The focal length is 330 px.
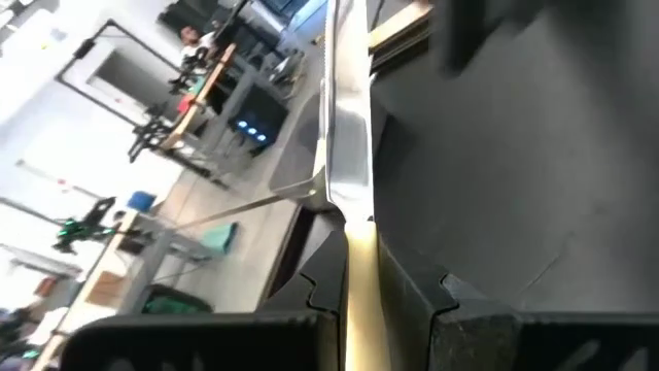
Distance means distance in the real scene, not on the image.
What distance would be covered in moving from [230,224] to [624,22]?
3.14 metres

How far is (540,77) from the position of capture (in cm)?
34.5

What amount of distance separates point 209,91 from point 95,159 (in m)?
1.69

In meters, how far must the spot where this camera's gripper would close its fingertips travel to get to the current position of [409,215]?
0.28

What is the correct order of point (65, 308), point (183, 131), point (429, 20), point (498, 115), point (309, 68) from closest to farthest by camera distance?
point (498, 115), point (429, 20), point (65, 308), point (183, 131), point (309, 68)

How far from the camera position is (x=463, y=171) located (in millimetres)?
357

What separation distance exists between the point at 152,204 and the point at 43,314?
5.832ft

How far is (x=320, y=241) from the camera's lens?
48.8 centimetres

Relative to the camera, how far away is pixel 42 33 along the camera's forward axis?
3.55m

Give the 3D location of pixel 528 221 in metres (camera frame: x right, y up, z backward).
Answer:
(0.165, -0.027, -0.278)

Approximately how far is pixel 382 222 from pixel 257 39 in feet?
14.06

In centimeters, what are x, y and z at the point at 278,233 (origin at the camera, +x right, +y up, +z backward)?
(-39.0, -32.2, -241.1)

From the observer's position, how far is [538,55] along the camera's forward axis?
36.1 centimetres

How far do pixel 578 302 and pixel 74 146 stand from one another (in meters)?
4.72

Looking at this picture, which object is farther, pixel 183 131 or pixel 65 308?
pixel 183 131

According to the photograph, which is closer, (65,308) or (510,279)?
(510,279)

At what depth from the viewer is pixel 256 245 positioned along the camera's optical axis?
8.471ft

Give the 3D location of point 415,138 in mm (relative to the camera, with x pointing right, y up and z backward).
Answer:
(111, 67, -446)

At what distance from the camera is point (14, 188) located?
3.50m

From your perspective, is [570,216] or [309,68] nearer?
[570,216]

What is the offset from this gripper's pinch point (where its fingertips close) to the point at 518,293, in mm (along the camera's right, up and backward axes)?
(133, -62, -146)

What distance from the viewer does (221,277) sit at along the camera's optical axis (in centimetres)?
277.2

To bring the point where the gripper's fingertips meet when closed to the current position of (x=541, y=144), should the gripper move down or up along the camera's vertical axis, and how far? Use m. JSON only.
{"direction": "up", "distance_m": 0.059}

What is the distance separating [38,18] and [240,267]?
3542mm

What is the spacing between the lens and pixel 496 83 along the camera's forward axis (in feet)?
1.26

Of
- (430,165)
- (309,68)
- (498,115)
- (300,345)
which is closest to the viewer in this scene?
(300,345)

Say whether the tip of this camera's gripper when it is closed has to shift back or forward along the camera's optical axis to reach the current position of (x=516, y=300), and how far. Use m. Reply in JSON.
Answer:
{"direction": "forward", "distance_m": 0.145}
